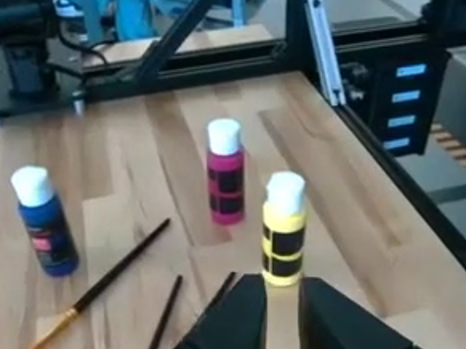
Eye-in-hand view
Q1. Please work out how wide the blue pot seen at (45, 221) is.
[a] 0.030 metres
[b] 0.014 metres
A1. a

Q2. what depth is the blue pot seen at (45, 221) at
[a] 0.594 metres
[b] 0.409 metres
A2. b

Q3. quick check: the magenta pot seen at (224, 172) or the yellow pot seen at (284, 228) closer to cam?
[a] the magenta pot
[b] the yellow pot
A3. b

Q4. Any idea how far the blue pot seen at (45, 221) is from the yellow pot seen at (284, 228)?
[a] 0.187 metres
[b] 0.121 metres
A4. a

